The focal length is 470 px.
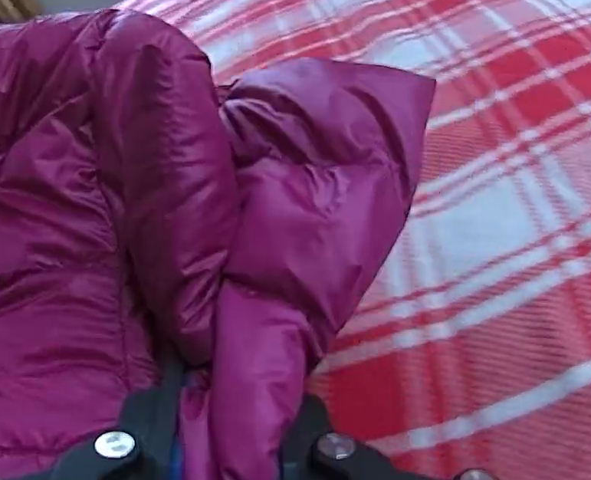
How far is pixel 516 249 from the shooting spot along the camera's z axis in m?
0.162

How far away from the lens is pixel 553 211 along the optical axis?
16.3 centimetres

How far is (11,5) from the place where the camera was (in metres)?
1.761

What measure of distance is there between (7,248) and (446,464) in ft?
0.520

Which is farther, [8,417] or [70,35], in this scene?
[70,35]

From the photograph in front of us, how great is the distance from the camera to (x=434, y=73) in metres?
0.258

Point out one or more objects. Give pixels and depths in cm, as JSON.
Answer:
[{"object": "red-and-white checked sheet", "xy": [576, 189], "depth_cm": 16.4}]

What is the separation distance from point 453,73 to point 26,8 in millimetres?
2308

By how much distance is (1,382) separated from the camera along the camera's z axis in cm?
11.5

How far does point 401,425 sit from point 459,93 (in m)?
0.177

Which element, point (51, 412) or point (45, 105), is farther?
point (45, 105)

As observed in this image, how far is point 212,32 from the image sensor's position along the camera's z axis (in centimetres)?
49.0

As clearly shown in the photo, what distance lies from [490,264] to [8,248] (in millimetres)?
171

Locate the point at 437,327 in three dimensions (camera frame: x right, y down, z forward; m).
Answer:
(0.050, 0.030, 0.157)

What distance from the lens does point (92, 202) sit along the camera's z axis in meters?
0.134

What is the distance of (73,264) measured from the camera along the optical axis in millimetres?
133

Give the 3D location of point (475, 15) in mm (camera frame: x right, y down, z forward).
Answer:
(130, -152, 283)

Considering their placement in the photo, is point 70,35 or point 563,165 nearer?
point 70,35
